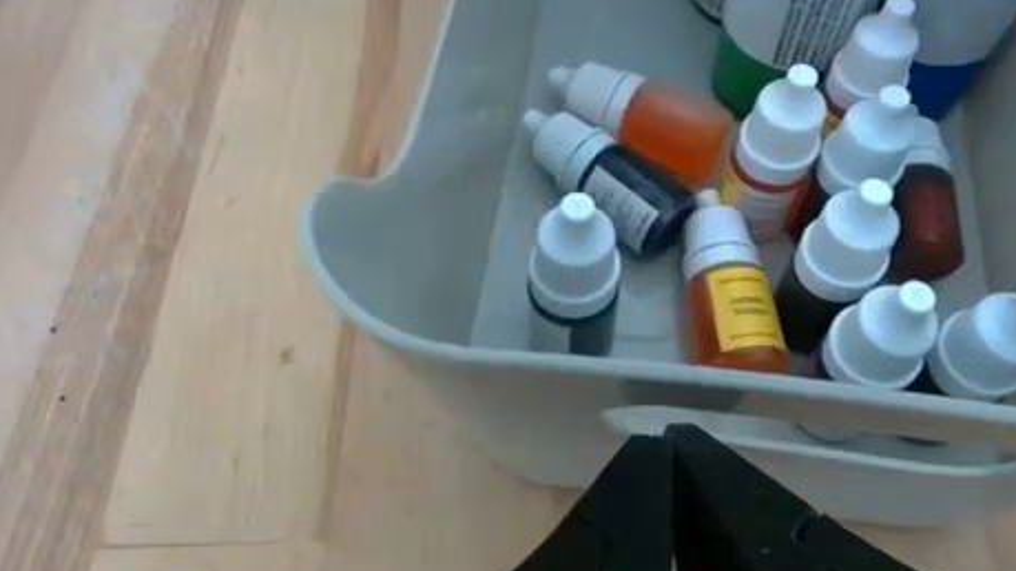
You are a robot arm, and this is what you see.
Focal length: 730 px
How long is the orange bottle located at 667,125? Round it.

4 centimeters

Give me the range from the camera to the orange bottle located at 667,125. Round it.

18 centimeters

